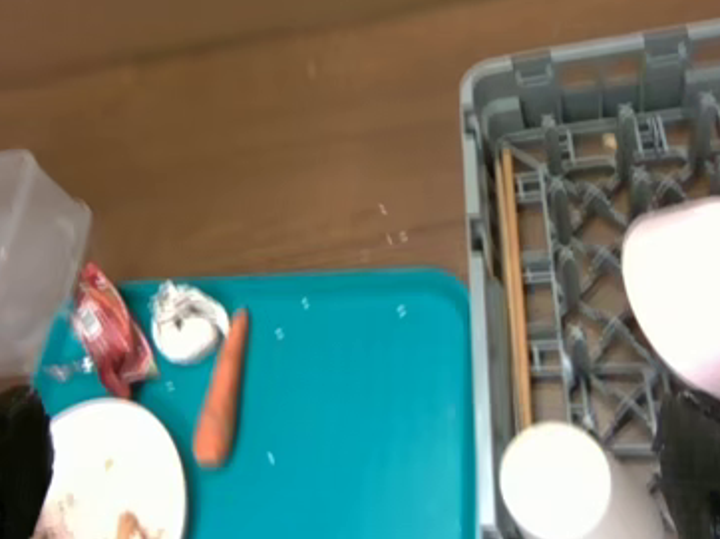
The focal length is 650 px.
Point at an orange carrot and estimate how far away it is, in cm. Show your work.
Location: (215, 424)
Endpoints: (207, 466), (239, 310)
Span in the image = sqrt((239 - 207)^2 + (466 - 310)^2) = 159 px
Physical span ≈ 12.7 cm
Depth = focal length * physical span / span in the image = 650 * 12.7 / 159 = 51.9 cm
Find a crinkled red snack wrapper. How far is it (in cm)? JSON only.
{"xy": [110, 335], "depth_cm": 58.9}
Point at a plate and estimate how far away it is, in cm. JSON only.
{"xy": [114, 506], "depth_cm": 50.1}
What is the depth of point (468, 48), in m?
0.657
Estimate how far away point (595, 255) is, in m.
0.479
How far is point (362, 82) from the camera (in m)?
0.680
